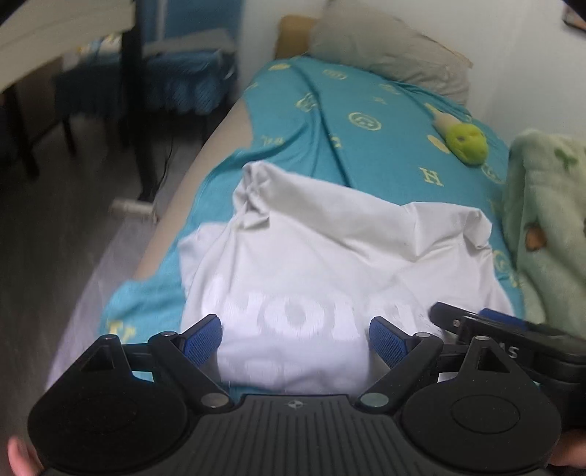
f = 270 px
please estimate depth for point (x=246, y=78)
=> 1089 mm.
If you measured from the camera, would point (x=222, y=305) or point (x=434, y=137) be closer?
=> Point (x=222, y=305).
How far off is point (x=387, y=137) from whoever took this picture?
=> 499 mm.
